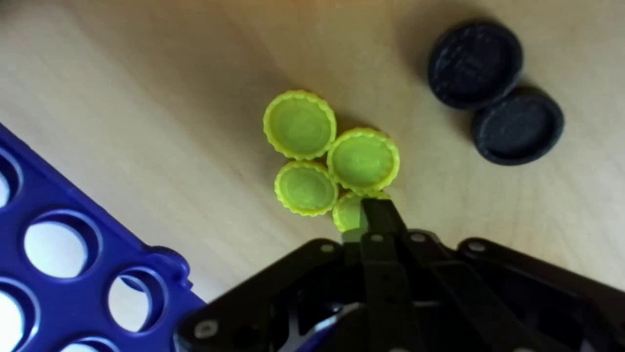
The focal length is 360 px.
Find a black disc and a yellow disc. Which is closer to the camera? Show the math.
Black disc: at (476, 59), depth ≈ 12.5 cm
Yellow disc: at (304, 186), depth ≈ 16.8 cm
Comparison: 12.5 < 16.8
Closer to the camera: black disc
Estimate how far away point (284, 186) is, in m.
0.170
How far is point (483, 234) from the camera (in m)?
0.176
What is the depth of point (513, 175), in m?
0.155
